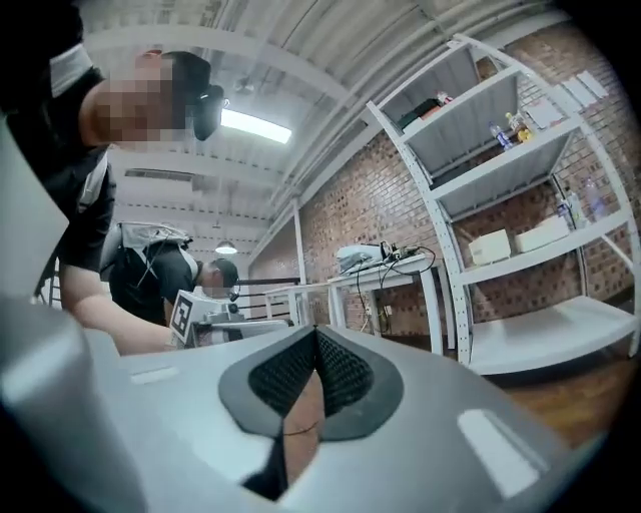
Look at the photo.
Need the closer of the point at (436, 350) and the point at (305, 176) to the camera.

Going with the point at (436, 350).

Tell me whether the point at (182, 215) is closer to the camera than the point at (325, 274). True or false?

false

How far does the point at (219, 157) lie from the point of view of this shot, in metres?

Roughly 1.95 m from the viewpoint.

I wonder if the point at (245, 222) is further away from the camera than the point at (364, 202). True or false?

true

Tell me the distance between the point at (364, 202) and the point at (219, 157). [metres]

About 2.38 m apart.

